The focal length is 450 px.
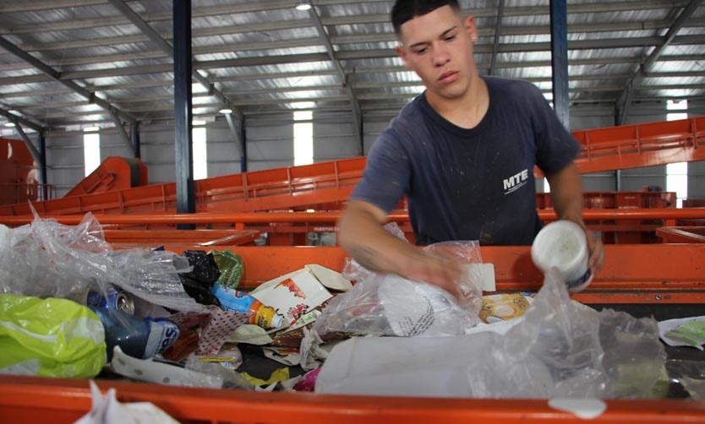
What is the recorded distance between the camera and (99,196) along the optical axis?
6.84m

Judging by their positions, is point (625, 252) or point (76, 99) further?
point (76, 99)

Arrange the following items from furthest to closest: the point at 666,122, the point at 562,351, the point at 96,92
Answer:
the point at 96,92 → the point at 666,122 → the point at 562,351

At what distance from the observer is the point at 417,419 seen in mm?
559

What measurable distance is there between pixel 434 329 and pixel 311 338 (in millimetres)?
380

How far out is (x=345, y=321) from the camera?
1.50 m

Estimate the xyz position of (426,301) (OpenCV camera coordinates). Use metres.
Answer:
(0.23, 0.28, 1.38)

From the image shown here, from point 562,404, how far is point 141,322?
38.4 inches

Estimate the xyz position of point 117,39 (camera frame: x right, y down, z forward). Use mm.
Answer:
(-5538, -4067, 10500)

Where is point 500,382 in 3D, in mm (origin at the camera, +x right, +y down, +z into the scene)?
(234, 270, 707)

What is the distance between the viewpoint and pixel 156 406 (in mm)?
611

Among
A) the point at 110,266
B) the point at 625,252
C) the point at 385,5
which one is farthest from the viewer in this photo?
the point at 385,5

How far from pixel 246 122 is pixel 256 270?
581 inches

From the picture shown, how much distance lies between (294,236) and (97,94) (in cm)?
1074

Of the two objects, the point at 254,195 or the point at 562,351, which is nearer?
the point at 562,351

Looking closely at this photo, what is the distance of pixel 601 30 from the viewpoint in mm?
10266

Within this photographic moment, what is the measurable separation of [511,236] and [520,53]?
37.2 ft

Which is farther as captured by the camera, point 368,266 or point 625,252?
point 625,252

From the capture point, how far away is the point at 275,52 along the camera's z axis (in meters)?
11.7

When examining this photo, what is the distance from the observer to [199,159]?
1650 cm

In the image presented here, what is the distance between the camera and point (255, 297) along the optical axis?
69.6 inches

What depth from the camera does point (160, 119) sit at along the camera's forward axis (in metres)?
16.2

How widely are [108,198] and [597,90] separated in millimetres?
13825
